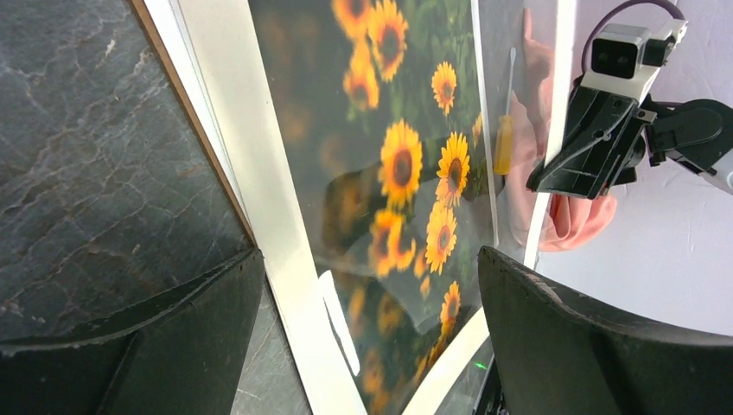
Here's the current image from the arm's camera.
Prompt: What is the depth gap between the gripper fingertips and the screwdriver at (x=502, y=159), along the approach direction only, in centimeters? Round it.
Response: Estimated 24 centimeters.

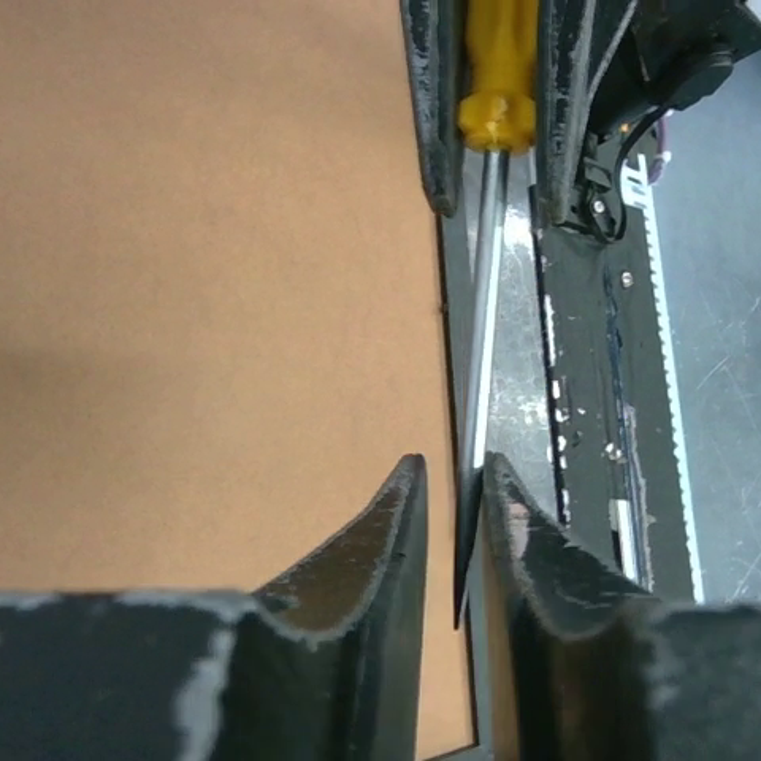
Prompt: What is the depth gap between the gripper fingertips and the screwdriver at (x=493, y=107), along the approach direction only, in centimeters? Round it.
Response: Estimated 4 centimeters.

